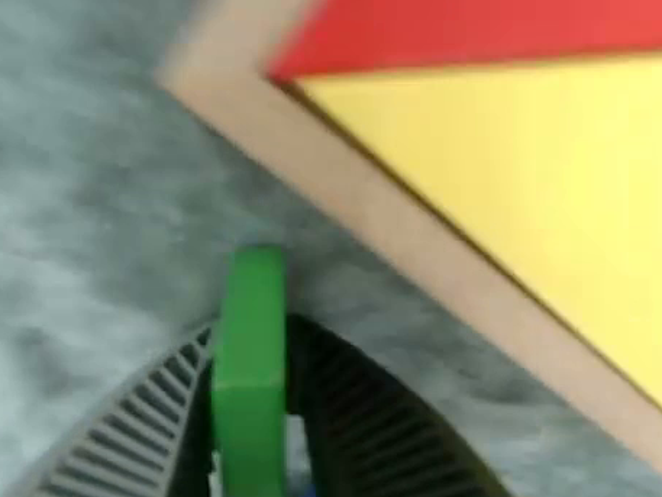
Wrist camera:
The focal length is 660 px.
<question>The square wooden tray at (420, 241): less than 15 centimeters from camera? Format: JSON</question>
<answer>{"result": true}</answer>
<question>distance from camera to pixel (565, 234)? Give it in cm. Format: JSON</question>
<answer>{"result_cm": 9.9}</answer>
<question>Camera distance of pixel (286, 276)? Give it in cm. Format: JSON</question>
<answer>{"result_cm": 10.4}</answer>
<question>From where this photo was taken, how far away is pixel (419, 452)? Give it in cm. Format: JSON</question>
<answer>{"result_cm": 9.0}</answer>
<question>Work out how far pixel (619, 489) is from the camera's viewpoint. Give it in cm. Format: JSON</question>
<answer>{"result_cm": 14.1}</answer>
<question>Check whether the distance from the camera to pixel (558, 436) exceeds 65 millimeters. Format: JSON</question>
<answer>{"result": true}</answer>
